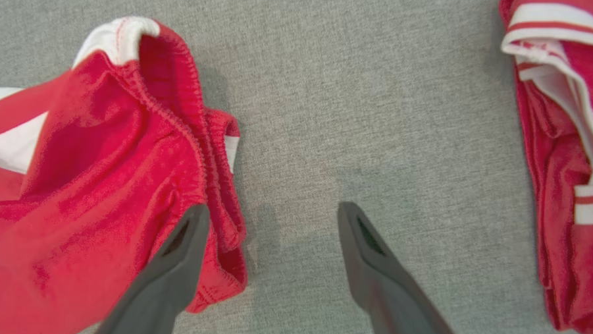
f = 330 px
Camera distance of the spot at pixel [18, 161]?
Answer: 0.148 m
please estimate depth for the spot at pixel [91, 249]
Answer: 0.140 m
How far is the spot at pixel [513, 240] from me, looking through this camera?
Answer: 0.168 m
Give me the depth of the spot at pixel [565, 138].
Answer: 0.158 m
Depth to the spot at pixel [268, 246], please.
Answer: 0.170 m
Camera-to-spot at pixel [307, 145] range?
Answer: 0.171 m
Tell me how far into the scene the spot at pixel [431, 254] sits, measured from the camera.
Answer: 0.169 m
